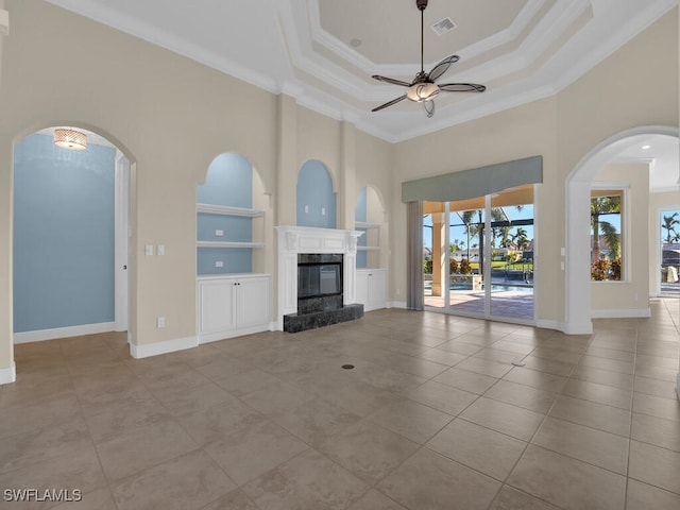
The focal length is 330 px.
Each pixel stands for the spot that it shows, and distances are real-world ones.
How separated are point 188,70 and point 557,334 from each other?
666 centimetres

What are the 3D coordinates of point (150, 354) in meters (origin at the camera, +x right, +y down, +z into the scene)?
(-2.34, 1.23, 4.06)

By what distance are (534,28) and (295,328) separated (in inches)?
217

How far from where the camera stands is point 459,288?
870cm

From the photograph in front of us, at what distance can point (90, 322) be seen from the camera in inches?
201

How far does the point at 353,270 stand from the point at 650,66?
503 cm

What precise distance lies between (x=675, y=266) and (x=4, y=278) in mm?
16965

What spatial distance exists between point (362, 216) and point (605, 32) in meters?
5.17

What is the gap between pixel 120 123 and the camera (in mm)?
3867

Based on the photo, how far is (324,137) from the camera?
6285mm

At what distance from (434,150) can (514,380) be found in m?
5.24

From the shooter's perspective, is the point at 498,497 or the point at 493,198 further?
the point at 493,198

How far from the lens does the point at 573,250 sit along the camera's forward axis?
5180mm

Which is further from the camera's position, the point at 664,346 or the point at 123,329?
the point at 123,329

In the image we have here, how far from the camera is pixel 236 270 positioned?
18.4 ft

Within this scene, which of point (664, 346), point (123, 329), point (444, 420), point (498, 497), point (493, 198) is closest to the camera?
point (498, 497)

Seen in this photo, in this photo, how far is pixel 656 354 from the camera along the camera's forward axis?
13.6 feet

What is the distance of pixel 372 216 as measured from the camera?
317 inches

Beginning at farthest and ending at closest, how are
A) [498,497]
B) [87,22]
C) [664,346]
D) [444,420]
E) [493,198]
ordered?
[493,198], [664,346], [87,22], [444,420], [498,497]

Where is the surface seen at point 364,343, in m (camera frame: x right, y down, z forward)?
(0.35, 1.25, 4.64)

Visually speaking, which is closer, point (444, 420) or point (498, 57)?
point (444, 420)

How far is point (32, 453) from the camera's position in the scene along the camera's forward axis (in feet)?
6.79

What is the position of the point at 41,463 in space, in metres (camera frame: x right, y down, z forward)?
(-1.79, 1.25, 1.97)
